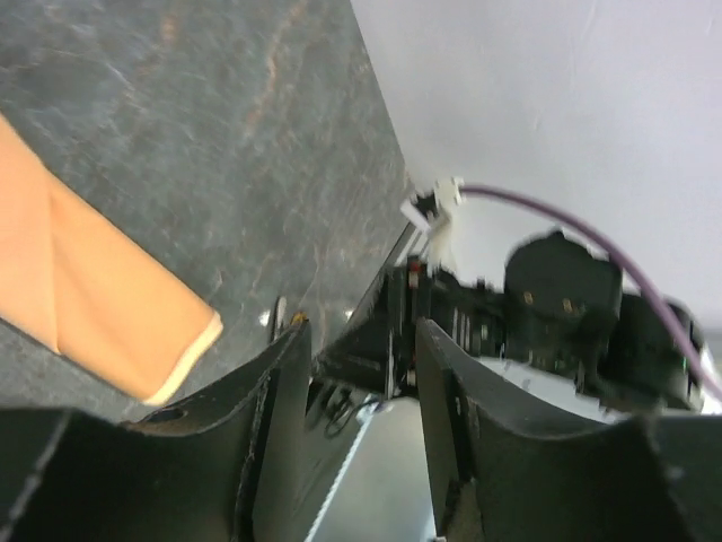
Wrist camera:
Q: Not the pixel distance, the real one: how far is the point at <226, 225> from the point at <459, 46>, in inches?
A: 15.0 inches
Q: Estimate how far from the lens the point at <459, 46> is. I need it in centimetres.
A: Its depth is about 56.0 centimetres.
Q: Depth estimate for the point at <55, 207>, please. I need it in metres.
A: Depth: 0.277 metres.
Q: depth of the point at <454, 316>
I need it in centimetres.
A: It's about 33.5 centimetres away.
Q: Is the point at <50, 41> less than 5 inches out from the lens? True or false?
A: false
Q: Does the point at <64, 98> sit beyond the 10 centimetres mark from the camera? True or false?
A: true
